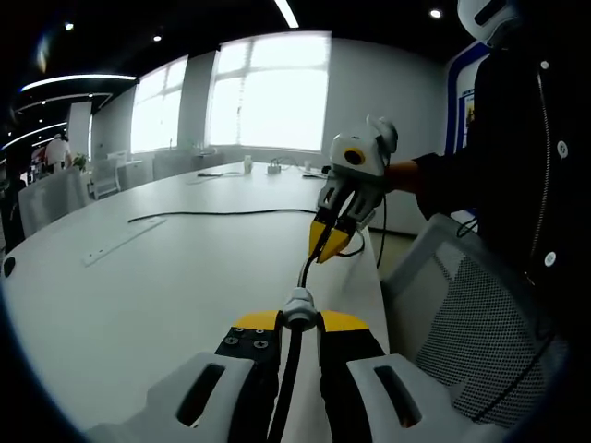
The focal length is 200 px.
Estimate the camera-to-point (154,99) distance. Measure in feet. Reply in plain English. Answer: I'd estimate 8.2 ft.
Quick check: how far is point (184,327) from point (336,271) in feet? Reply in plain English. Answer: Close to 0.9 ft.
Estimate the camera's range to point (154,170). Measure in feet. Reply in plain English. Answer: 8.7 ft or so.
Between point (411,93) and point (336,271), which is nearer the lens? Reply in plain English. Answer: Closer: point (336,271)
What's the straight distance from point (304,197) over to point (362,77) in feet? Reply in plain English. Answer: Approximately 6.5 ft.
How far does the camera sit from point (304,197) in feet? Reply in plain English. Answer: I'd estimate 2.7 ft.
